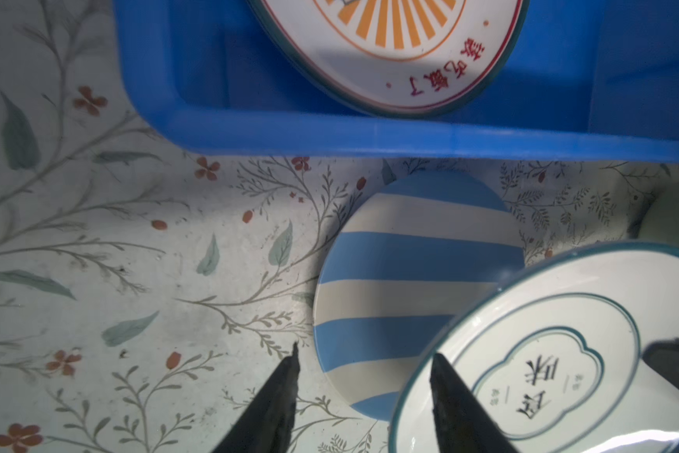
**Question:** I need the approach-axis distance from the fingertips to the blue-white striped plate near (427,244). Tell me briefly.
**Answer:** That'd be 0.123 meters.

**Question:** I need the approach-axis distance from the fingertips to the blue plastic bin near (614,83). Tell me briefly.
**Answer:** That'd be 0.211 meters.

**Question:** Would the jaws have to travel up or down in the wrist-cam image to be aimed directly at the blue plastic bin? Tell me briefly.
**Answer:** Up, toward the blue plastic bin.

